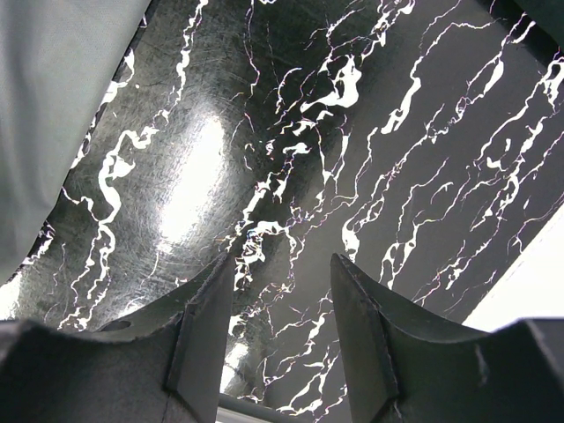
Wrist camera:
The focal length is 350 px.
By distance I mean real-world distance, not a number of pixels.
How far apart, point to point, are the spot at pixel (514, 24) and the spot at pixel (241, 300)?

The spot at pixel (514, 24) and the spot at pixel (241, 300) sit about 34.4 centimetres from each other.

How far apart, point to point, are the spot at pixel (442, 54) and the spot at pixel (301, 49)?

The spot at pixel (442, 54) and the spot at pixel (301, 49) sit about 11.8 centimetres from each other.

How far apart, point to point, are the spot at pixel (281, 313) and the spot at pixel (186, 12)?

The spot at pixel (281, 313) and the spot at pixel (186, 12) sit about 28.4 centimetres from each other.

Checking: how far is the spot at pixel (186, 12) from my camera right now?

The spot at pixel (186, 12) appears at a camera distance of 25.3 centimetres.

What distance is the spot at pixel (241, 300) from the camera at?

The spot at pixel (241, 300) appears at a camera distance of 35.1 centimetres.

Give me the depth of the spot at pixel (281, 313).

The scene depth at the spot at pixel (281, 313) is 36.2 centimetres.

